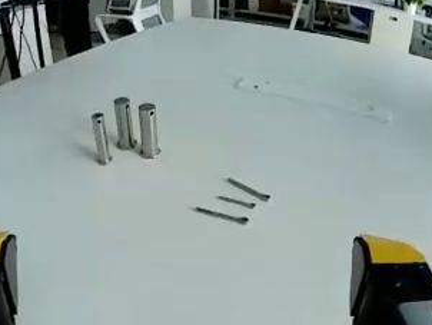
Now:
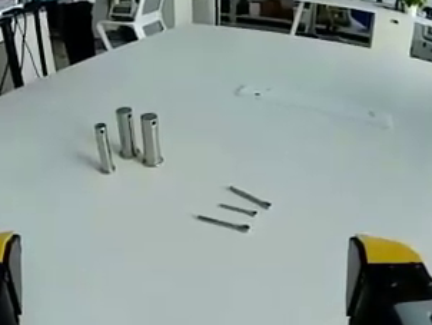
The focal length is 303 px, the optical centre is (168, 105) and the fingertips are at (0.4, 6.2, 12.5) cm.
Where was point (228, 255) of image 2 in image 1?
[227, 249]
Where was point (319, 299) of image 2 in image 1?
[320, 295]
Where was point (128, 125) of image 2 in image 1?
[125, 115]
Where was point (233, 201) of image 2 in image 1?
[231, 193]
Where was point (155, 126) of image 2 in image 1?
[153, 117]
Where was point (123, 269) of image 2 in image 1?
[120, 262]
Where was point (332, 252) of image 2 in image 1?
[332, 247]
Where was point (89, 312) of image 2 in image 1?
[86, 306]
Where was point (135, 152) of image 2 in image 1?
[132, 143]
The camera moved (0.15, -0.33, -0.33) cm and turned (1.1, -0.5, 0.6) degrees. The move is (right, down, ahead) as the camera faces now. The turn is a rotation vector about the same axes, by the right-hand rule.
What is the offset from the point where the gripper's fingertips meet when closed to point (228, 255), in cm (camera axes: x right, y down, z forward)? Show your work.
Same point in image 1: (227, 249)
Lens distortion: too large to triangulate
Estimated depth: about 24.0 cm
Right of the camera: about 5.2 cm
Down from the camera: about 13.2 cm
Offset = (right, down, depth) - fingertips = (5.2, 13.2, 24.0) - (0.4, 6.2, 12.5) = (4.8, 7.0, 11.5) cm
Between the fingers? no
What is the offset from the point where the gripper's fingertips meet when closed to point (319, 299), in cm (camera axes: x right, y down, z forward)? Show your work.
Same point in image 1: (320, 295)
Lens distortion: too large to triangulate
Estimated depth: about 18.4 cm
Right of the camera: about 12.1 cm
Down from the camera: about 15.6 cm
Offset = (right, down, depth) - fingertips = (12.1, 15.6, 18.4) - (0.4, 6.2, 12.5) = (11.7, 9.4, 5.9) cm
Between the fingers? no
